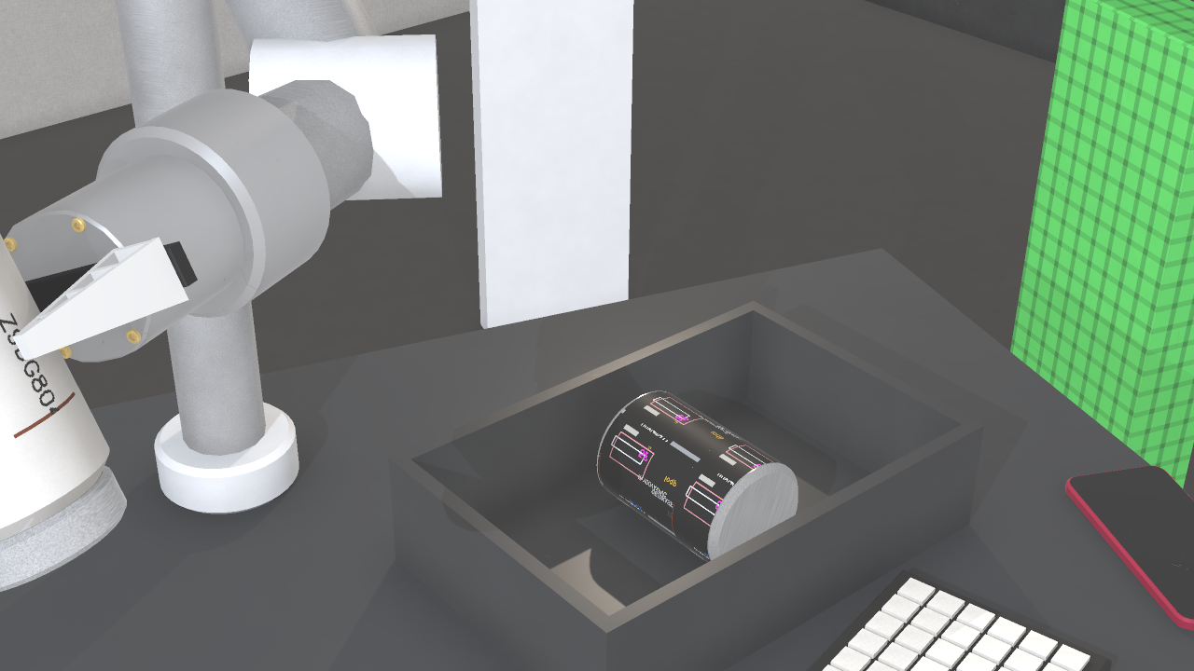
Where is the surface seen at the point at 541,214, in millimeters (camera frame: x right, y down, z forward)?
(-99, -215, 2902)

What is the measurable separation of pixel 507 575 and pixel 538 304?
2.11 meters

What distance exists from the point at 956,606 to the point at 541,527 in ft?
0.85

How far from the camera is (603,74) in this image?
9.237 feet

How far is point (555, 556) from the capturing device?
0.99 metres

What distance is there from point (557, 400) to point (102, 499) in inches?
20.97

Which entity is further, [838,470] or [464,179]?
[464,179]

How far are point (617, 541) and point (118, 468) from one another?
339 millimetres

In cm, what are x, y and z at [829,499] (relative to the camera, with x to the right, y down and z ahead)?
(13.2, 9.3, 92.5)

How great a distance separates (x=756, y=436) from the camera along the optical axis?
1107mm

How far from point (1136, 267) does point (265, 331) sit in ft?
5.07

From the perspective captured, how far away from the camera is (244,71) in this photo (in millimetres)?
4096

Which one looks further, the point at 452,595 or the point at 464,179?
the point at 464,179

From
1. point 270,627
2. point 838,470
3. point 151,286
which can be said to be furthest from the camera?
point 838,470

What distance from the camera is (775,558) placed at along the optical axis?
89.9 cm

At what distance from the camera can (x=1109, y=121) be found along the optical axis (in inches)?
88.72

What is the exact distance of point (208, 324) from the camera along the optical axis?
38.60 inches

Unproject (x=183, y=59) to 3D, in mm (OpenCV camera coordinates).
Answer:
(-226, -151, 890)

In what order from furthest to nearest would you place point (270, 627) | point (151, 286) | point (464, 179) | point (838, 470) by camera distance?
point (464, 179) → point (838, 470) → point (270, 627) → point (151, 286)

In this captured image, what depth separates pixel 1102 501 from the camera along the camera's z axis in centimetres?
103.7

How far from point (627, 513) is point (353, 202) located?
8.256 ft

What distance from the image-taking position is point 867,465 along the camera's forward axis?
3.519 ft
